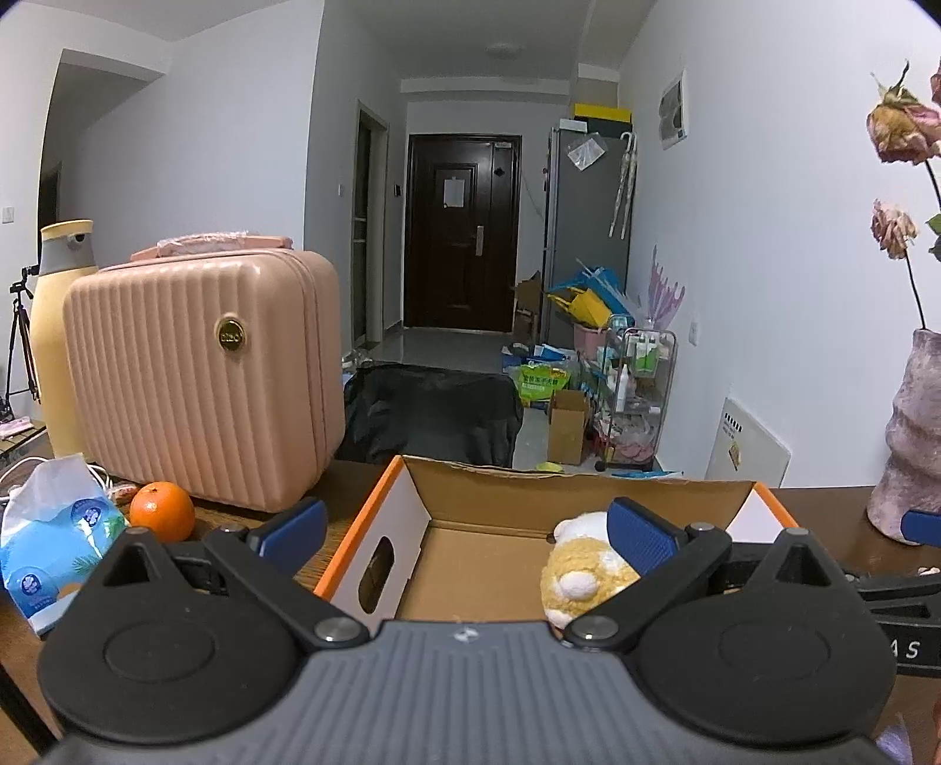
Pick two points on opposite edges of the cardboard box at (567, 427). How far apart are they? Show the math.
Real span ≈ 16.7 cm
Opposite edges: (549, 426), (584, 428)
Span in pixels = √((584 − 549)² + (428 − 426)²) = 35 px
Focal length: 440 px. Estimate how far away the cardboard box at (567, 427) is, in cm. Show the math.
Distance from the camera = focal length × real span ÷ span in pixels = 440 × 16.7 ÷ 35 = 209.9 cm
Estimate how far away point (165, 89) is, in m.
2.049
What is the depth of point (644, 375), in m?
1.773
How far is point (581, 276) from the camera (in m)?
2.508
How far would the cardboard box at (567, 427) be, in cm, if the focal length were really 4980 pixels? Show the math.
Distance from the camera = focal length × real span ÷ span in pixels = 4980 × 16.7 ÷ 35 = 2376.2 cm
